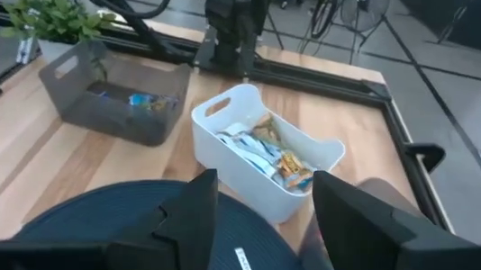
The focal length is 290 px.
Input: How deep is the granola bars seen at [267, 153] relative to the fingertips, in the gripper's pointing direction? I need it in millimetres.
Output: Around 304 millimetres.
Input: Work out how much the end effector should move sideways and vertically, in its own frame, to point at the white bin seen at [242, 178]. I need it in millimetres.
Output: Left by 6 millimetres and down by 140 millimetres.
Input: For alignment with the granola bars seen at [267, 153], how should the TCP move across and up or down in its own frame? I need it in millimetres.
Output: Right by 31 millimetres and down by 131 millimetres.
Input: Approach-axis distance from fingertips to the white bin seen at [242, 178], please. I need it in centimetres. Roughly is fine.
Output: Around 25 centimetres.
